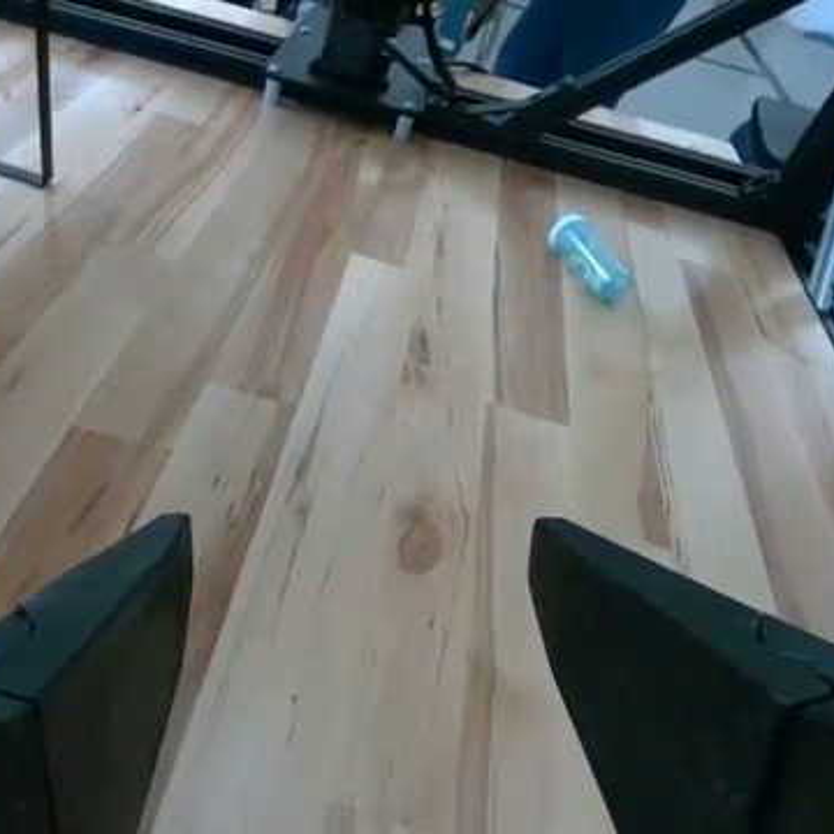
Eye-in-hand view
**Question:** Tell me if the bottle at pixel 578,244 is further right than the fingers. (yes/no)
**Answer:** yes

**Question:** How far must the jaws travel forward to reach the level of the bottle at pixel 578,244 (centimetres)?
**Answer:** Close to 39.8 cm.

